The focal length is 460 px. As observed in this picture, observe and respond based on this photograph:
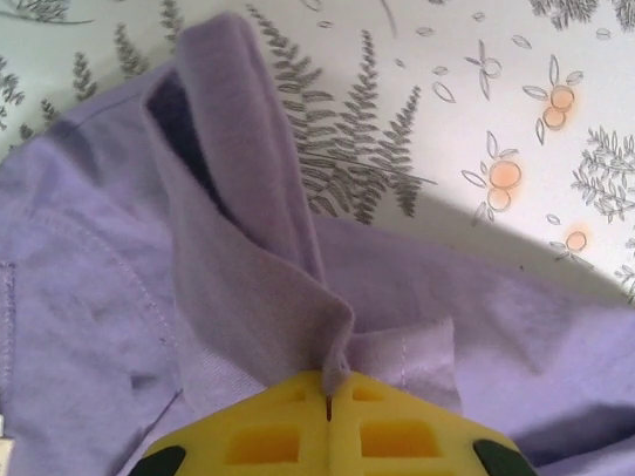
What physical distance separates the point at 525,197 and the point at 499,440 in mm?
139

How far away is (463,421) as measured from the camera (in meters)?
0.070

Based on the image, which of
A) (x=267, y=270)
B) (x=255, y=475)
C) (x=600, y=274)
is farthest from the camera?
(x=600, y=274)

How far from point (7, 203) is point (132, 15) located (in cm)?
7.9

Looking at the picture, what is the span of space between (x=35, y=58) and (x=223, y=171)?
9.9 cm

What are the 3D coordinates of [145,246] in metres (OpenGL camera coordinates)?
(-0.065, -0.003, -0.172)

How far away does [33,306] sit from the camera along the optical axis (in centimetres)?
17.6

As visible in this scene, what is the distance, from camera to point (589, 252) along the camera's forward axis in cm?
18.9

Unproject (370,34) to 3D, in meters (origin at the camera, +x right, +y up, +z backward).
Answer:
(0.020, 0.075, -0.167)

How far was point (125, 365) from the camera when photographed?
182mm

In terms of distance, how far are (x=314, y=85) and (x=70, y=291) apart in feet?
0.400

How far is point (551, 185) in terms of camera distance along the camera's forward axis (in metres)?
0.182

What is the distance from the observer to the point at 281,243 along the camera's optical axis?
113 millimetres

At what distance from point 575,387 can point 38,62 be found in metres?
0.241

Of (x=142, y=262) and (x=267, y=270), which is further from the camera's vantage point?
(x=142, y=262)

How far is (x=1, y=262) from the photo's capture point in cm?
17.0

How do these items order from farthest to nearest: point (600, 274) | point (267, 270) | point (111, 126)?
point (600, 274), point (111, 126), point (267, 270)

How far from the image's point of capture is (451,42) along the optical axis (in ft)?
0.556

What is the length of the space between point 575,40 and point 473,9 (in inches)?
1.68

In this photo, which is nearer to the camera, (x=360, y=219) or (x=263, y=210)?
(x=263, y=210)

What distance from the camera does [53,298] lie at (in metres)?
0.176

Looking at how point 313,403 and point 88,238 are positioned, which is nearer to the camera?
point 313,403

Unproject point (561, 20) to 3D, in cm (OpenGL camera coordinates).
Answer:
(9.4, 8.4, -17.1)
